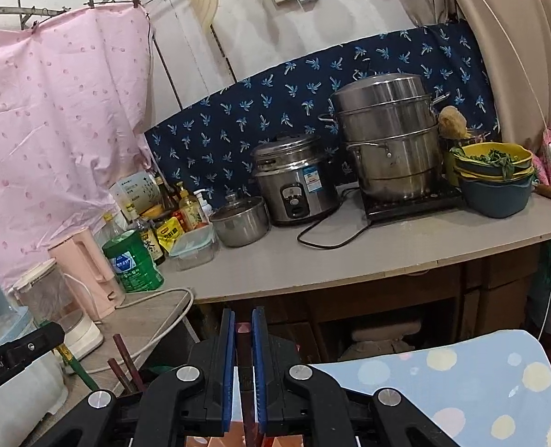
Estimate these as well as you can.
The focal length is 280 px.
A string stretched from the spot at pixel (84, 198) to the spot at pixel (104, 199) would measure 5.2 inches.
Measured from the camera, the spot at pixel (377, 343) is 39.5 inches away.
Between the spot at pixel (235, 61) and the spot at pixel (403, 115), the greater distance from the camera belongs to the spot at pixel (235, 61).
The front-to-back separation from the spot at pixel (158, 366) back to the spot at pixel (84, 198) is 10.8 inches.
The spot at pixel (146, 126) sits 46.4 inches from the camera.
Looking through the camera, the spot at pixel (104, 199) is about 37.9 inches away.
